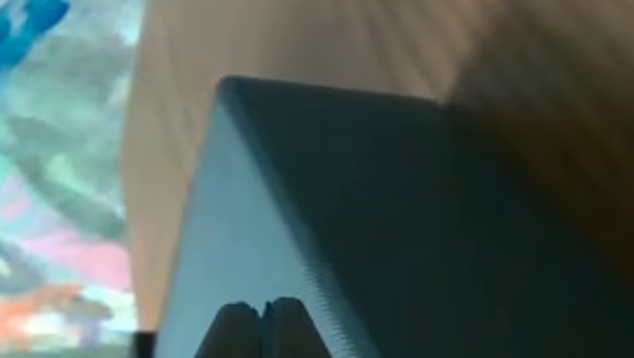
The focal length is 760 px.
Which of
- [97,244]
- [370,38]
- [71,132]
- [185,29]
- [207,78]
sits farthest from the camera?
[97,244]

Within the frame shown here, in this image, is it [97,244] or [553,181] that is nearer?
[553,181]

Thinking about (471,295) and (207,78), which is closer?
(471,295)

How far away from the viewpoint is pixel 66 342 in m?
1.187

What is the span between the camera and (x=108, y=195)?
3.447 ft

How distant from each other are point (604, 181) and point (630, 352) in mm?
51

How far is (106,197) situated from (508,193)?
90.4 cm

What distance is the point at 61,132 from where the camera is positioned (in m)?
0.978

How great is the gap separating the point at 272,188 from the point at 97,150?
0.868 meters

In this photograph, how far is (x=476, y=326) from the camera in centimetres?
15.6

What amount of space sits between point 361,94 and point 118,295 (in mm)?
982

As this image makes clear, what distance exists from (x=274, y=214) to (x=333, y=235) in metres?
0.016

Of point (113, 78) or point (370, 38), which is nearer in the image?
point (370, 38)

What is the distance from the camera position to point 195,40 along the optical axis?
622mm

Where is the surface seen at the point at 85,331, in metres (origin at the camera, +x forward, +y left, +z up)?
(1.183, 0.359, -0.233)

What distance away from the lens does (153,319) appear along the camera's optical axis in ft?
2.288

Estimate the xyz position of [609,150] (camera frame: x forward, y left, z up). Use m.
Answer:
(0.198, -0.073, 0.008)

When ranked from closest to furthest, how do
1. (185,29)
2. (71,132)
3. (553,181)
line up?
1. (553,181)
2. (185,29)
3. (71,132)

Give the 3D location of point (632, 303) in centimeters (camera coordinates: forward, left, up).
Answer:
(18.2, -7.1, -2.7)

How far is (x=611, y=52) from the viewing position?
0.649 ft

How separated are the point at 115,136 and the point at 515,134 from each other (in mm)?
835

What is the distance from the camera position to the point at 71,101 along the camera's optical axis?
3.133 ft

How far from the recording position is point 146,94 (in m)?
0.822
